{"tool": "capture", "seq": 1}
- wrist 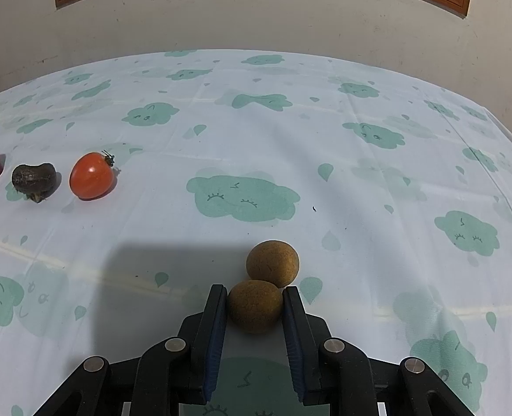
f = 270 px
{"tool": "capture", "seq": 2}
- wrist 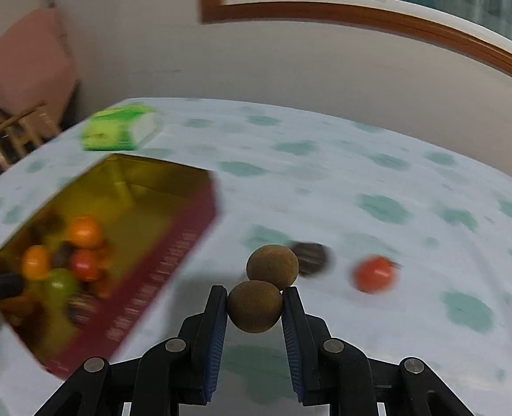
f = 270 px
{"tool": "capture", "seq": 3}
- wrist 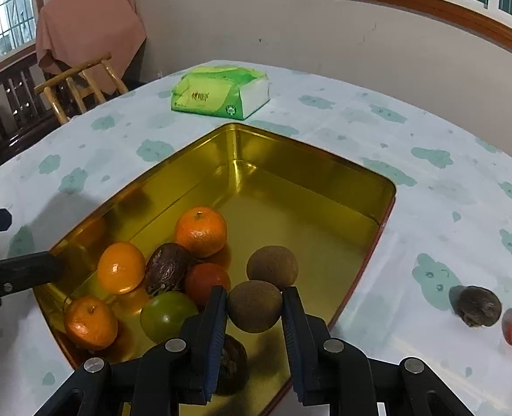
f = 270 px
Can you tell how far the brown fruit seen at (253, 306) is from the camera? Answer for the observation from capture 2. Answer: approx. 10.7 cm
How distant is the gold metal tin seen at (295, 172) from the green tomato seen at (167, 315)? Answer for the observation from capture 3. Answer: approx. 17.4 cm
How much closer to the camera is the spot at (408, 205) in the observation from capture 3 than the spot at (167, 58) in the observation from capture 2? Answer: 95.2 cm
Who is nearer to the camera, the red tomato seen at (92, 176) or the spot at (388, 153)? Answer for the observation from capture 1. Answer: the red tomato seen at (92, 176)
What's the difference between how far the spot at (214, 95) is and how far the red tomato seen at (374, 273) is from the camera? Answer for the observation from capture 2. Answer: approx. 98.8 cm
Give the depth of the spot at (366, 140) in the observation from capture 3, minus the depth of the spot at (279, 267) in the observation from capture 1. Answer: 21.2 cm
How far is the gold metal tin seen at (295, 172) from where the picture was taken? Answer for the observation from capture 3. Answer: approx. 25.6 cm
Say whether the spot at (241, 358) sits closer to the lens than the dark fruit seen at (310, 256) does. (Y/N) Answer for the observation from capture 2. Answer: Y
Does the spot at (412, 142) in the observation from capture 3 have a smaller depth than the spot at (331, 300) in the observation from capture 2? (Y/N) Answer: N
